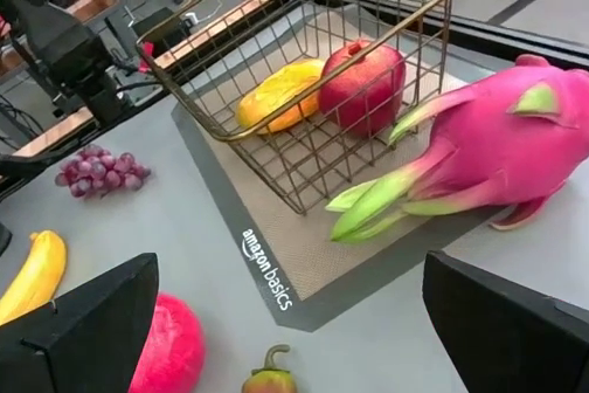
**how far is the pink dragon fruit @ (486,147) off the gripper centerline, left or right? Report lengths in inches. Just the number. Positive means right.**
+4.8

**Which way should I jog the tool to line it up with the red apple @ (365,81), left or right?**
right

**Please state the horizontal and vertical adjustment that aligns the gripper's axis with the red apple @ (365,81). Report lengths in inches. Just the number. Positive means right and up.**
(+2.9, +1.7)

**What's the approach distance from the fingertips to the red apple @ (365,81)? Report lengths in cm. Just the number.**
22.9

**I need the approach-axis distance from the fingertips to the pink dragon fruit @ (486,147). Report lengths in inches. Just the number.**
5.0

